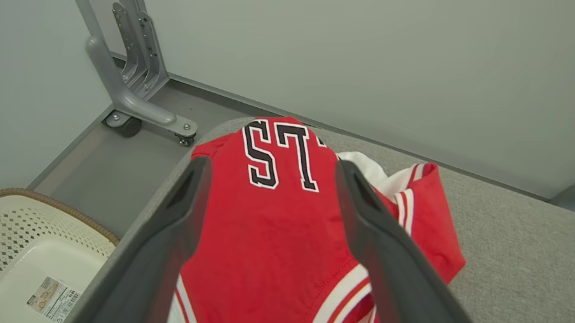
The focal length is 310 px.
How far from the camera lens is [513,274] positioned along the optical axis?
0.229 m

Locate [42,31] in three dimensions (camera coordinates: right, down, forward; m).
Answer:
(-0.361, -0.192, 0.417)

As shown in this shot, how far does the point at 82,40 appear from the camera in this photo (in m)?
0.487

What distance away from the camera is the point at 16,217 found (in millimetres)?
438

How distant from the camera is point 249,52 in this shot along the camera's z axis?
526 millimetres

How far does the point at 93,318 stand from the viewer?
0.057 meters

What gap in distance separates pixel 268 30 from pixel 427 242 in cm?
39.2

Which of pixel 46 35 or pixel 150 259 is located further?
pixel 46 35

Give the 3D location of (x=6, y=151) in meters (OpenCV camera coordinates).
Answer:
(-0.431, -0.015, 0.435)

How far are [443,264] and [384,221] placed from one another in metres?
0.141

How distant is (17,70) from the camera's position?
0.406 meters

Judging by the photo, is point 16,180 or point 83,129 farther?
point 83,129

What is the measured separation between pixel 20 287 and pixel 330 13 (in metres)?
0.622

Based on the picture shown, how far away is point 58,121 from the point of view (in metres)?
0.506

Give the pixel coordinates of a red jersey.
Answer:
(270, 251)

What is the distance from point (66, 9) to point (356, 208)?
21.91 inches

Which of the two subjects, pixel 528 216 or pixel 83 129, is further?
pixel 83 129

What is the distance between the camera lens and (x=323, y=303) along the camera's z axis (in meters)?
0.174
